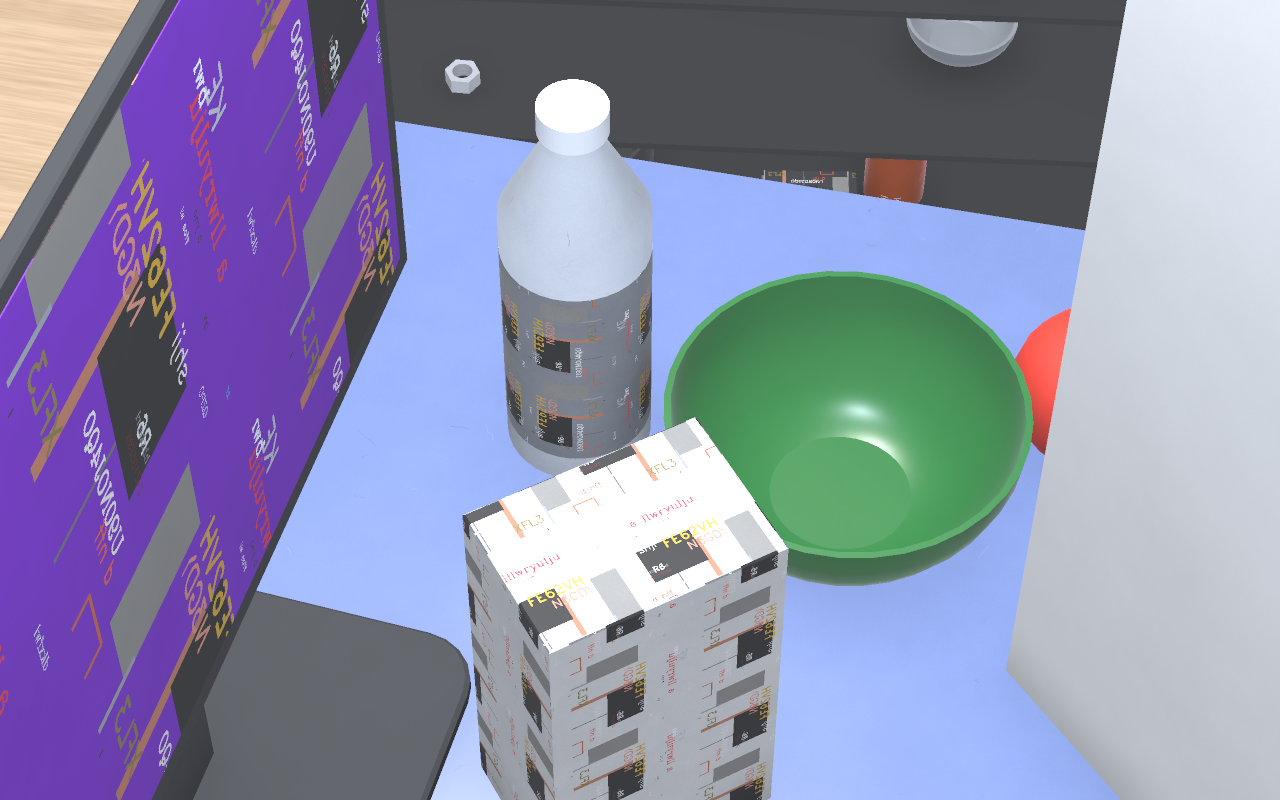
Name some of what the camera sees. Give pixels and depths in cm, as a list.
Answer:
- bottle [575,288]: 118.5 cm
- bowl [858,419]: 129.8 cm

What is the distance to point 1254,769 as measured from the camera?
1072mm

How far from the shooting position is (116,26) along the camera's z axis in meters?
2.691

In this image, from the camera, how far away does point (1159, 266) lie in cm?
97.6

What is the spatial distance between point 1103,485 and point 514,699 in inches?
9.27

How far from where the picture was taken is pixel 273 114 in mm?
1045

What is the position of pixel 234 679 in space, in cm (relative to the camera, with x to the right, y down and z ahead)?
(-17.0, 11.7, 120.4)

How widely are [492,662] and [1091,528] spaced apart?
0.769 feet

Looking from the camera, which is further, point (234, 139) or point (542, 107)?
point (542, 107)

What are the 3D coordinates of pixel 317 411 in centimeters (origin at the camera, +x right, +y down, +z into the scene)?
(-13.2, 0.5, 118.3)

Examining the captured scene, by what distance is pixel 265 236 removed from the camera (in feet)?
3.501

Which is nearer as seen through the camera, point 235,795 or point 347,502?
point 235,795

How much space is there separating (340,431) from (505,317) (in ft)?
0.382

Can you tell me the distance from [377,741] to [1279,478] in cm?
40.5

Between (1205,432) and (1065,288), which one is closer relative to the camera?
(1205,432)

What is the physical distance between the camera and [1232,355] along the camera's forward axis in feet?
3.153

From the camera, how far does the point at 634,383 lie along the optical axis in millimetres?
1250

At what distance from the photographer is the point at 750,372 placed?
128.9 cm
